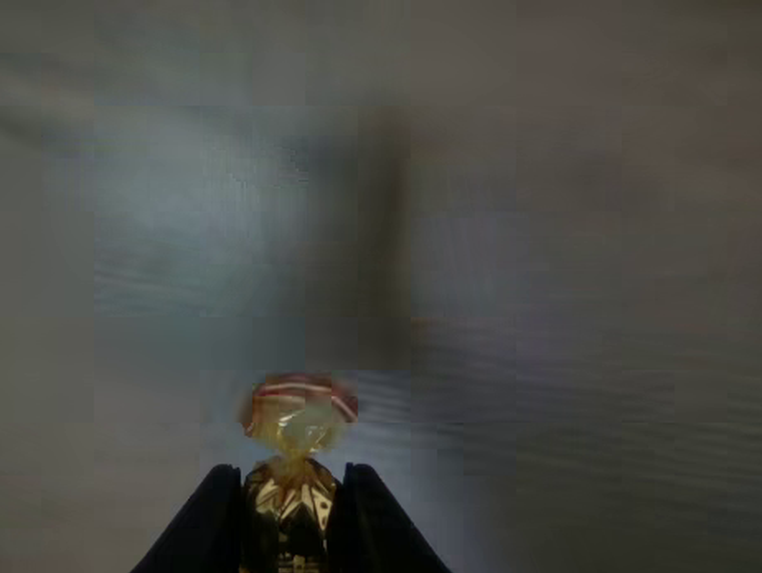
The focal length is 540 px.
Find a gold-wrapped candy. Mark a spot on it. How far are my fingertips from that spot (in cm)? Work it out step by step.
Where the fingertips would meet: pixel (303, 468), depth ≈ 9.9 cm
Gold-wrapped candy: pixel (299, 415), depth ≈ 8.7 cm
Forward = object depth − fingertip depth = 8.7 − 9.9 = -1.2 cm
Right of the fingertips ≈ -0.1 cm
Down from the fingertips ≈ -1.2 cm
Distance = √(forward² + right² + down²) = √((-1.2)² + (-0.1)² + (-1.2)²) = 1.7 cm
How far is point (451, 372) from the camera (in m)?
0.175
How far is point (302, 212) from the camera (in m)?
0.171
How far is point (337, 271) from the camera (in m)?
0.173
